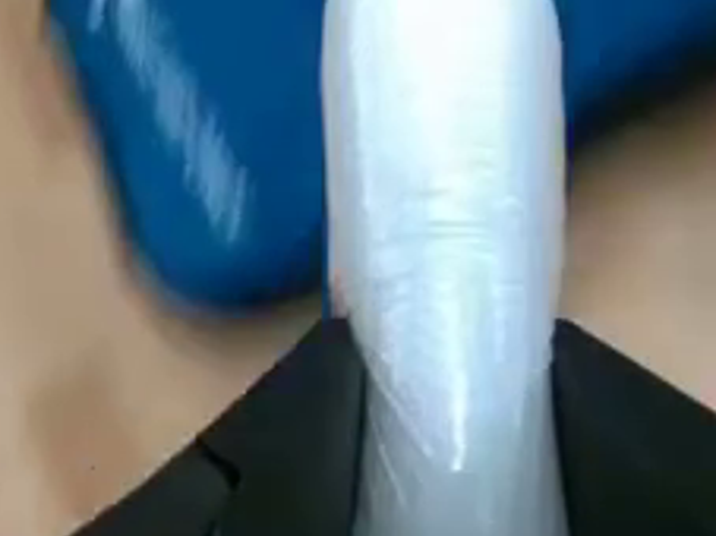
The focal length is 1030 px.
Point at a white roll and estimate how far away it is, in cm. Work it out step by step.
Pixel: (443, 70)
Edge pixels: (344, 314), (552, 309)
Size in pixels = sqrt((552 - 344)**2 + (314 - 309)**2) = 208 px
Actual size ~ 2.0 cm
Depth = focal length * actual size / size in pixels = 1030 * 2.0 / 208 = 9.9 cm
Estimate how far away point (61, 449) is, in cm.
34.7
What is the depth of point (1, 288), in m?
0.38
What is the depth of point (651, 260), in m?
0.31
